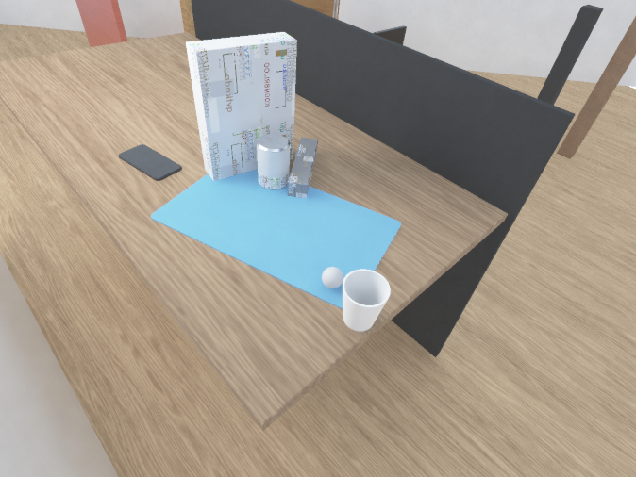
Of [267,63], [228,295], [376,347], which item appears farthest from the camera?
[376,347]

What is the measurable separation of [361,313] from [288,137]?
1.763 feet

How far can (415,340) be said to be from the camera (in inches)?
59.32

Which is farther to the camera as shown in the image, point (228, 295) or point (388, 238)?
point (388, 238)

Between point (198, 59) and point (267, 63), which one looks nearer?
point (198, 59)

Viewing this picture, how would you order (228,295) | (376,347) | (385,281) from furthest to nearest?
(376,347), (228,295), (385,281)

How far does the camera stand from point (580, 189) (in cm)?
237.6

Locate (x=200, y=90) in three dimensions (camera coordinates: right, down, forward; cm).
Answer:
(-23.3, -29.6, 78.3)

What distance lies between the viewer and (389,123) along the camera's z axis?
1.14 meters

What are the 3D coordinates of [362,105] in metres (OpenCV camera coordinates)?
(0.138, -0.406, 1.183)

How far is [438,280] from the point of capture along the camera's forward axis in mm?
1271

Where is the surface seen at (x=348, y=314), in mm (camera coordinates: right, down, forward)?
(51, 125, 635)

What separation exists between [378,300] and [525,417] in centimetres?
103.8

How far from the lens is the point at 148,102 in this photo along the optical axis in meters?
1.19

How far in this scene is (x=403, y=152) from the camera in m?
1.15

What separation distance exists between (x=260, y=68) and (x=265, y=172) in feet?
0.72

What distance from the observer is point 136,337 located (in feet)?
4.72

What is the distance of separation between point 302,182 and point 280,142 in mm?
99

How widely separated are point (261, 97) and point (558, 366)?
4.776 ft

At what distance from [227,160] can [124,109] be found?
464 millimetres

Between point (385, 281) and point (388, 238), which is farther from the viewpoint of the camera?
point (388, 238)

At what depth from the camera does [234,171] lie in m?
0.95

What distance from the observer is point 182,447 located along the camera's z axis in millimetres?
1183
